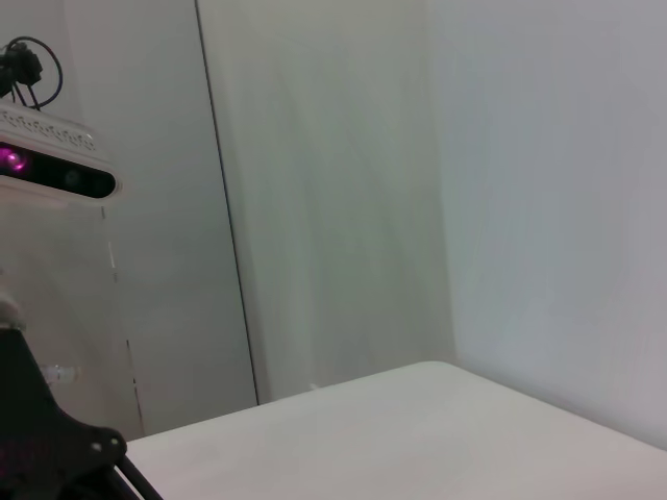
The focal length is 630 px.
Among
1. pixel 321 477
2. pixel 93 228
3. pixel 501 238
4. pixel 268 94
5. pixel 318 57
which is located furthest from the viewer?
pixel 93 228

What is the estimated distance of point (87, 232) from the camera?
5.352 ft

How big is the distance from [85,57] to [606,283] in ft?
4.592

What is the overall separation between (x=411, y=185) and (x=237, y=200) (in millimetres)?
812

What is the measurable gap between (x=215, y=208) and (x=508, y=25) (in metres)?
1.249

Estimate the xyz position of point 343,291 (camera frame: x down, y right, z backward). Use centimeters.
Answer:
(7.9, 0.7, -127.6)

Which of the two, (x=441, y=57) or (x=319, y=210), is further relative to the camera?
(x=319, y=210)

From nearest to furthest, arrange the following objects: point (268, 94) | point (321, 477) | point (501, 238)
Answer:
point (321, 477)
point (501, 238)
point (268, 94)

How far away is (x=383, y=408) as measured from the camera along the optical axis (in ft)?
2.322

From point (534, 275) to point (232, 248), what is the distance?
1244 mm

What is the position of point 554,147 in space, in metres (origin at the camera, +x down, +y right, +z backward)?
(-0.099, 0.203, -0.600)

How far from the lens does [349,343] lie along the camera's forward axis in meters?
1.288

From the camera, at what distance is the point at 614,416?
23.62 inches

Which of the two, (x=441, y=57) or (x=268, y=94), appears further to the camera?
(x=268, y=94)

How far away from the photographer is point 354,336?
1.264m

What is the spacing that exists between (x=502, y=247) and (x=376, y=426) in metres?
0.236

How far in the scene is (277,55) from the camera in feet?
4.336

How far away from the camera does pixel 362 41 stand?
1042 mm

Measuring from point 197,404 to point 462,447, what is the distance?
1.356m

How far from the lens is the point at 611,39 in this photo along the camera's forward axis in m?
0.524

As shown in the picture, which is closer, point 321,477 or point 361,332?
point 321,477

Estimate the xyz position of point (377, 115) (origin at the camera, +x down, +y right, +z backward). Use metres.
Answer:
(-0.228, 0.063, -1.047)

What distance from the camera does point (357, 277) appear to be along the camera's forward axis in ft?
3.981
